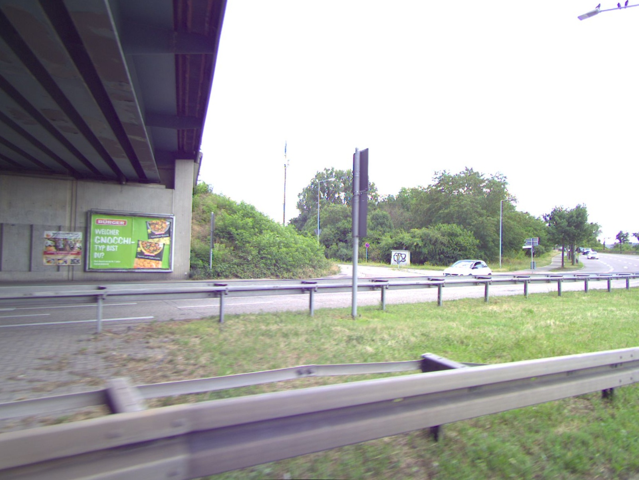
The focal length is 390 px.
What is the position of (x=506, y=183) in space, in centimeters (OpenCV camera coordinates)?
(2794, -813, 5977)

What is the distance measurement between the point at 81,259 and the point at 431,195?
185 feet

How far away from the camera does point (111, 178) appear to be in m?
19.5

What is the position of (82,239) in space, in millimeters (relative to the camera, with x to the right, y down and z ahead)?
(-11022, -29, 17994)

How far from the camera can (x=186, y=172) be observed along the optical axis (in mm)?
20306

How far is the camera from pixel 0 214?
1667cm

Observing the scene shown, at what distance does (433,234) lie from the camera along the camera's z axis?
52.1m

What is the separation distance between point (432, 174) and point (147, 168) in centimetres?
5730

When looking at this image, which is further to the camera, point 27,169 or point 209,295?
point 27,169

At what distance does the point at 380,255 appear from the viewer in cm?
5706

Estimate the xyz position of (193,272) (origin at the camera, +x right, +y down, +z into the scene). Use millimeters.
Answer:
(-6553, 1625, 20224)

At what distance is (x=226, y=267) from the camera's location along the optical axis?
22.0 meters

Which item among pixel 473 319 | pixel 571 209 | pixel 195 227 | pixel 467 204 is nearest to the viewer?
pixel 473 319

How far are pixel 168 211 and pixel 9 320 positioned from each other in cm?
1235

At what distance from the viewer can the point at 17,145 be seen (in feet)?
52.5

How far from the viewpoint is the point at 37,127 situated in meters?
12.0

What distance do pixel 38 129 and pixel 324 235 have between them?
53326mm

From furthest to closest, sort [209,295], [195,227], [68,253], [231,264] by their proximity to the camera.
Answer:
1. [195,227]
2. [231,264]
3. [68,253]
4. [209,295]

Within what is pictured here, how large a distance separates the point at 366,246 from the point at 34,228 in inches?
1834

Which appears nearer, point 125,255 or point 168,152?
point 125,255

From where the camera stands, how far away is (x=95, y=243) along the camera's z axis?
18210 mm

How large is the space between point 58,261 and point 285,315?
1471 cm

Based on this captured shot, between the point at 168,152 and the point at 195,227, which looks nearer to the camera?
the point at 168,152
